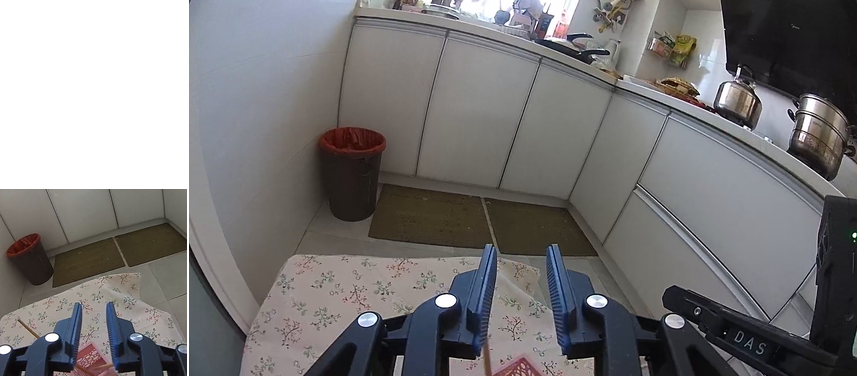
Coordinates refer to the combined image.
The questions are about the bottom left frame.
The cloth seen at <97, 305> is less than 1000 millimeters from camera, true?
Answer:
yes
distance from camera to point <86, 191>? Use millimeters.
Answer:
about 897 millimeters
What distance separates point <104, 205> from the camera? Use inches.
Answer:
about 38.5 inches
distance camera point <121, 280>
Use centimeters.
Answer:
about 56.4 centimeters
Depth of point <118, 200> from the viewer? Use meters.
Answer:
about 0.961 meters
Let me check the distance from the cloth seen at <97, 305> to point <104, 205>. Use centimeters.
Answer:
about 77.9 centimeters
